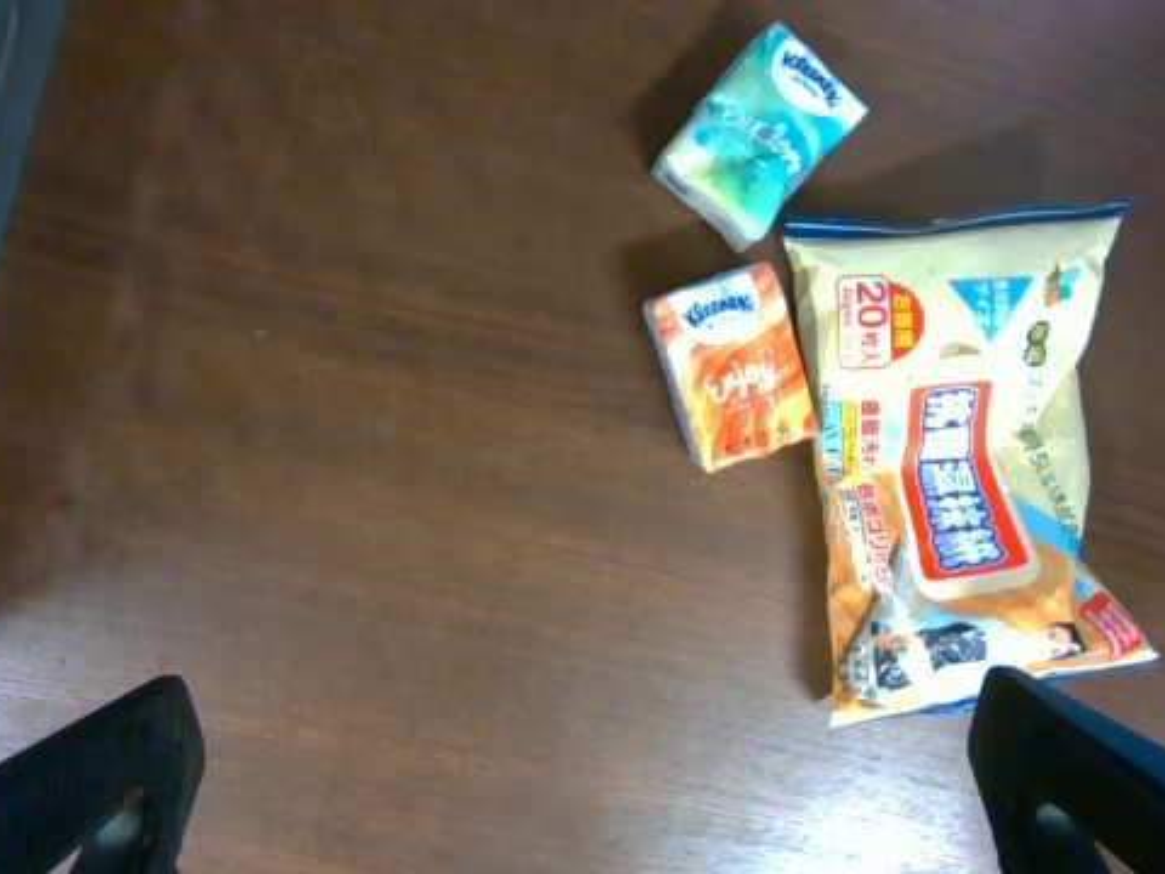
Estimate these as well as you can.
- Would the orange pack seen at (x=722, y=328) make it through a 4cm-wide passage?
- No
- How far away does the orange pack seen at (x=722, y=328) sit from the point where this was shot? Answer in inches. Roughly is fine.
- 12in
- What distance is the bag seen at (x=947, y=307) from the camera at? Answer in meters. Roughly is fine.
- 0.32m
